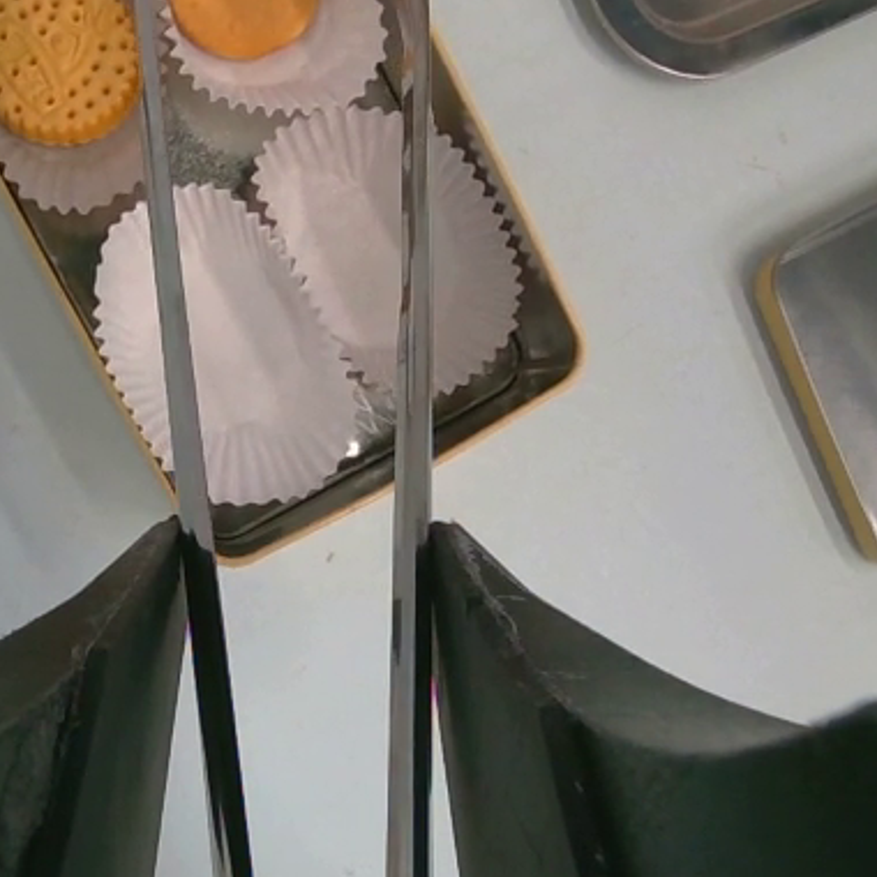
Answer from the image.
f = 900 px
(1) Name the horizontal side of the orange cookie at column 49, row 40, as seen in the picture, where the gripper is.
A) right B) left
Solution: A) right
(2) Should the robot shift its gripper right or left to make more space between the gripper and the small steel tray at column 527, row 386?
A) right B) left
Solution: B) left
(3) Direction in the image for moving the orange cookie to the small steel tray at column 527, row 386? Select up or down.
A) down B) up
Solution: A) down
